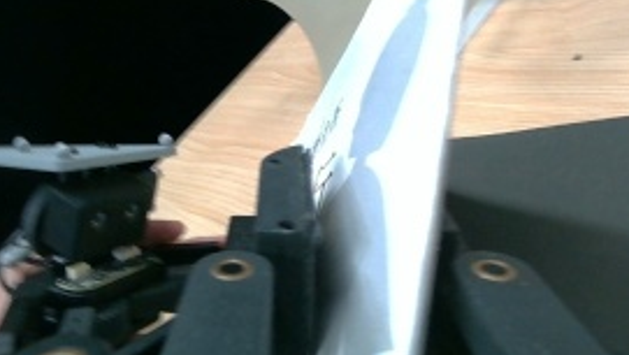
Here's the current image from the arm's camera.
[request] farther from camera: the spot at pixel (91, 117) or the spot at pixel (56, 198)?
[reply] The spot at pixel (91, 117)
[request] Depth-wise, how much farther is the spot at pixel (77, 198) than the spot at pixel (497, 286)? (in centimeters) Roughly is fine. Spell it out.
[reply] Fourteen centimetres
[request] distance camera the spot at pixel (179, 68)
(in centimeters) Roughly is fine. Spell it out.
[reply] Ninety-two centimetres
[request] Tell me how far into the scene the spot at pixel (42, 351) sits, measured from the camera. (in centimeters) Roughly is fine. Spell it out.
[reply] Six centimetres
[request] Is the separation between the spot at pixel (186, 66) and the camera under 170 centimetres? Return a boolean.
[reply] True
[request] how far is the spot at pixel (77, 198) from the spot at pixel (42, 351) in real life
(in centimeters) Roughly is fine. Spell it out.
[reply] Sixteen centimetres
